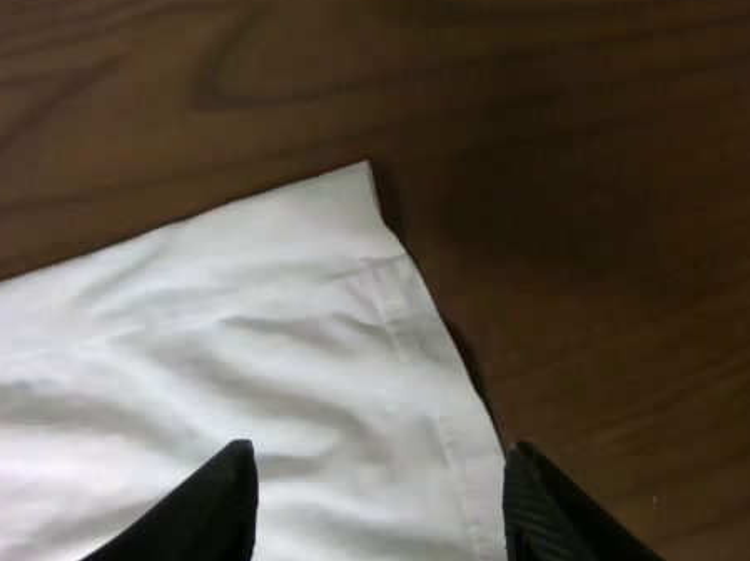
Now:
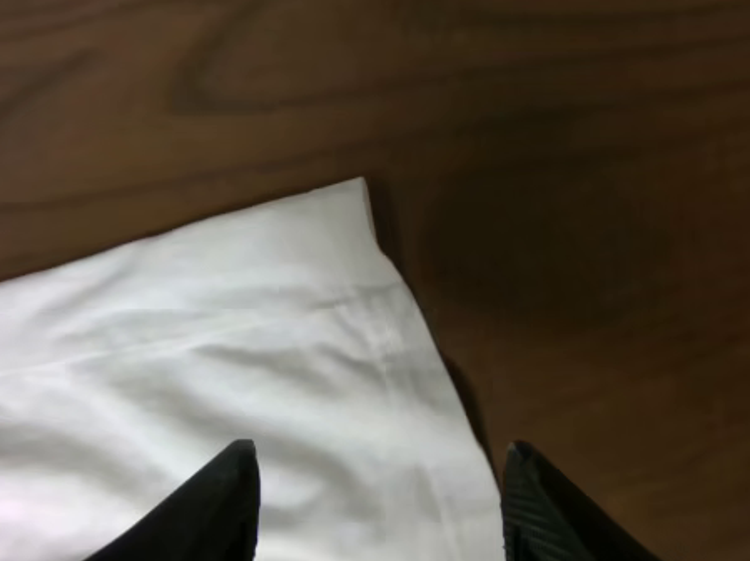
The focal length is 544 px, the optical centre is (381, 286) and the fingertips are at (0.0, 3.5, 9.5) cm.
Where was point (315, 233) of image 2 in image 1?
[327, 212]
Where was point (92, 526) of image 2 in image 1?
[136, 481]
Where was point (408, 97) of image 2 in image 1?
[406, 87]
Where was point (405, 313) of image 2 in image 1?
[409, 281]
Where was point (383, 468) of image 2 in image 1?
[394, 419]
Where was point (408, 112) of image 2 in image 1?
[407, 101]
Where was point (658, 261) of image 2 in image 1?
[637, 224]
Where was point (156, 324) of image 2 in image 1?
[186, 300]
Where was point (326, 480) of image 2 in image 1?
[343, 430]
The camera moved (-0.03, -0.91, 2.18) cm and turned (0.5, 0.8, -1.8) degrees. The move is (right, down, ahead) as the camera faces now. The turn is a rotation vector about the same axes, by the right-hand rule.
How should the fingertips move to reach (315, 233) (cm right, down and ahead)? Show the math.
In image 1: (327, 212)
Lens distortion: small
With the camera's turn undone = (327, 212) rotated by (-0.5, -0.8, 1.8) degrees = (322, 215)
Disparity in y = 215 - 233 = -18 px
Pixels from centre = 215 - 286 = -71 px
Depth = (focal length * move down - pixels from centre * move ahead) / disparity = (544 * (-0.91) - (-71) * 2.18) / (-18) = (-495.04 - (-154.78)) / (-18) = -340.26 / (-18) = 18.9 cm
Right of the camera = (x - centre x) * depth / focal length = (315 - 381) * 18.9 / 544 = -2.3 cm
Down from the camera = (y - centre y) * depth / focal length = (233 - 286) * 18.9 / 544 = -1.8 cm
From the fingertips = (right, down, depth) - fingertips = (-2.3, -1.8, 18.9) - (0.0, 3.5, 9.5) = (-2.3, -5.3, 9.4) cm
Between the fingers? no
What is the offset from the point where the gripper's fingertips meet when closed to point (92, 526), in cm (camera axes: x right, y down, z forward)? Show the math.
In image 1: (136, 481)
Lens distortion: small
With the camera's turn undone = (136, 481) rotated by (-0.5, -0.8, 1.8) degrees = (120, 480)
Disparity in y = 480 - 526 = -46 px
Pixels from centre = 480 - 286 = 194 px
Depth = (focal length * move down - pixels from centre * move ahead) / disparity = (544 * (-0.91) - 194 * 2.18) / (-46) = (-495.04 - 422.92) / (-46) = -917.96 / (-46) = 20.0 cm
Right of the camera = (x - centre x) * depth / focal length = (92 - 381) * 20.0 / 544 = -10.6 cm
Down from the camera = (y - centre y) * depth / focal length = (526 - 286) * 20.0 / 544 = 8.8 cm
From the fingertips = (right, down, depth) - fingertips = (-10.6, 8.8, 20.0) - (0.0, 3.5, 9.5) = (-10.6, 5.3, 10.5) cm
Between the fingers? no
